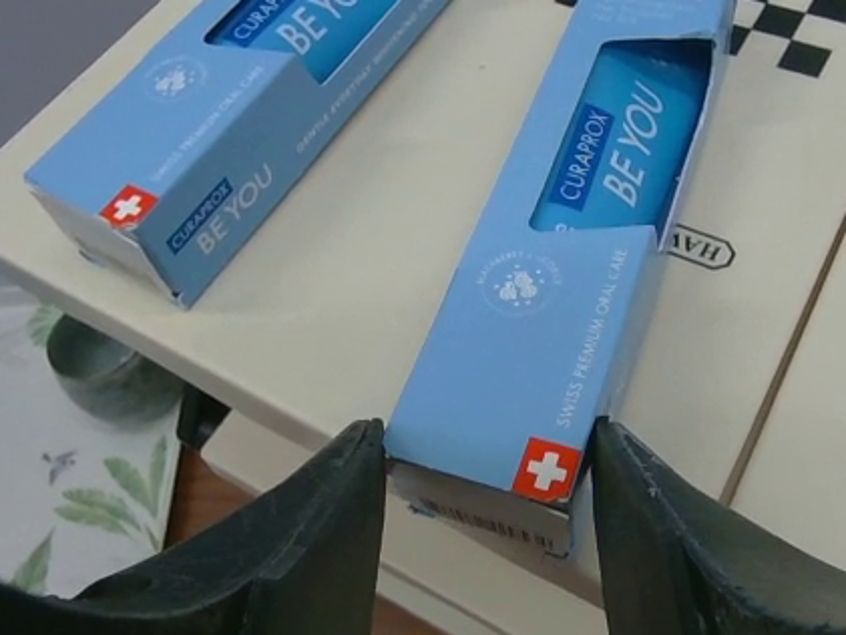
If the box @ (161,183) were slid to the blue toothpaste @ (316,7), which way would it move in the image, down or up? up
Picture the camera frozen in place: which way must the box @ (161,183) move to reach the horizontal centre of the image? right
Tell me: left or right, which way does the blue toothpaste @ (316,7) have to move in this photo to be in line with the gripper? right
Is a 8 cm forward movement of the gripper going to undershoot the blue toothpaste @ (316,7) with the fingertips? yes
